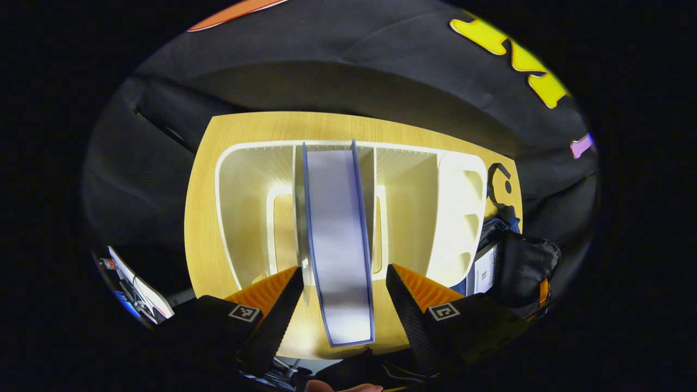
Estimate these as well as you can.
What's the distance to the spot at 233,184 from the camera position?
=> Roughly 7.0 inches.
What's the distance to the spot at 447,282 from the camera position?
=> Roughly 8.5 inches.
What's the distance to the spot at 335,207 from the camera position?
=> Roughly 5.2 inches.
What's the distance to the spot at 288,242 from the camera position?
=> Roughly 12.2 inches.
